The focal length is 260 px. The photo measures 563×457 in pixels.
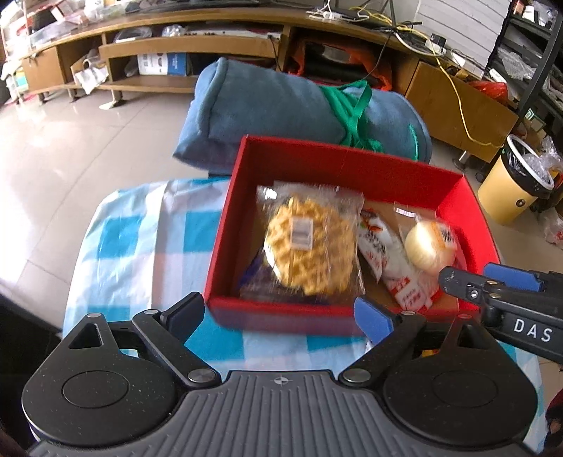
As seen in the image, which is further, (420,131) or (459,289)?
(420,131)

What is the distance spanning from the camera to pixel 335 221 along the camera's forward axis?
8.60 inches

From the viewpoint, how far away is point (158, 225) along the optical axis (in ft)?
0.887

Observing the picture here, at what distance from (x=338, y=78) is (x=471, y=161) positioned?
0.705 metres

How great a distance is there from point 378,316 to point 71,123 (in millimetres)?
1315

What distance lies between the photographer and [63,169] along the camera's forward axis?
2.153 ft

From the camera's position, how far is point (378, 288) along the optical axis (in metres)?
0.252

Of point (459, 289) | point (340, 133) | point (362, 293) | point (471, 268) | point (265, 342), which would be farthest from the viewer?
point (340, 133)

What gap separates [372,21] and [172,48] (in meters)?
0.639

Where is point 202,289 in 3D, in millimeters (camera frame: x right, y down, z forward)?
(-76, 50, 240)

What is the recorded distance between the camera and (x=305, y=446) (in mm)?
38

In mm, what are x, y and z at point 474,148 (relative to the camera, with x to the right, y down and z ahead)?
(689, -318, 712)

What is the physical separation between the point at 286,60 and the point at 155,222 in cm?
68.2

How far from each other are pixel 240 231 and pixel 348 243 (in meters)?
0.112

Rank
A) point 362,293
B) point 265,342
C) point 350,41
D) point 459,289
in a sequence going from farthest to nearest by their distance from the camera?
point 350,41 → point 265,342 → point 362,293 → point 459,289

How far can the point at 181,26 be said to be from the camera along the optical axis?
585mm

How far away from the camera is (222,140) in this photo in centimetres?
28.0

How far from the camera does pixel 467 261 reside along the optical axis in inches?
10.16

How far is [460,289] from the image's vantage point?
13.6 centimetres

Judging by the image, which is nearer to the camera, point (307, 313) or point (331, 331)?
point (307, 313)

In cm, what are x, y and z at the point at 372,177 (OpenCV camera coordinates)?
(10.9, -7.2, 29.6)

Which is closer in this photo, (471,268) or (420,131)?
(471,268)

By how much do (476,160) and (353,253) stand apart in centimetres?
112.5
